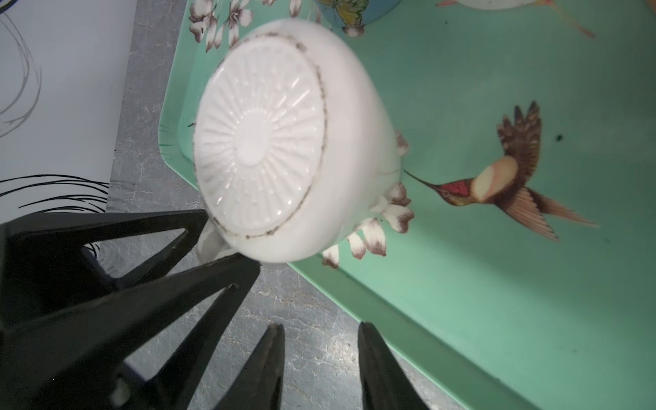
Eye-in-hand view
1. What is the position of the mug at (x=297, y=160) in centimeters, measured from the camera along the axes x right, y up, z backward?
(-0.8, 1.4, -7.6)
